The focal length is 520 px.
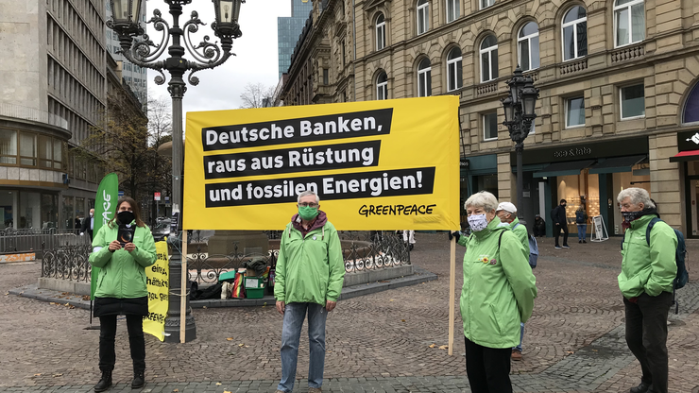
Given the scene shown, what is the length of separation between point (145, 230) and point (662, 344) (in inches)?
187

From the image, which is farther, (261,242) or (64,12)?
(64,12)

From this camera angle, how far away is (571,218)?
25.4m

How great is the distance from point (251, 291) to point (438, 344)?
386 centimetres

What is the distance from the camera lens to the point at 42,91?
37.6m

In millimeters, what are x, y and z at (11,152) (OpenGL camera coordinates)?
(-20717, 2695, -32156)

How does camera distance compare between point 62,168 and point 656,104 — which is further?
point 62,168

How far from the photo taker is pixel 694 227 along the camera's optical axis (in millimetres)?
20734

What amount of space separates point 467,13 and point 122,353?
27.4 meters

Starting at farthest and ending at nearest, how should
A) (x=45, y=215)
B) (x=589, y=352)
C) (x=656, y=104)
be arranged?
(x=45, y=215) > (x=656, y=104) > (x=589, y=352)

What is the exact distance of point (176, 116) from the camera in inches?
299

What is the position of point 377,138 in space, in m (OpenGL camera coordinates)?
(0.33, 0.68, -6.18)

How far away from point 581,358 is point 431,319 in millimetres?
2508

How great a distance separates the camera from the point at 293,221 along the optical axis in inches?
187

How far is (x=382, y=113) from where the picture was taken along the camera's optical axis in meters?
6.18

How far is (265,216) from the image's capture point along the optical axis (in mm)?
6480

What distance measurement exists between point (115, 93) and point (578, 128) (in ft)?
206

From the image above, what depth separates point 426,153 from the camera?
6000mm

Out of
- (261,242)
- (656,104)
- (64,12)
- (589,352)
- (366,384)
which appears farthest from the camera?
(64,12)

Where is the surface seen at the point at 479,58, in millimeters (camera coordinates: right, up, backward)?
(7170, 7640, -28938)

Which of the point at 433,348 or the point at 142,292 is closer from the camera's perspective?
the point at 142,292

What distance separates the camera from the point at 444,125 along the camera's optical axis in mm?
5945

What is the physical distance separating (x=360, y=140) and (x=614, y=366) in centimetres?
370
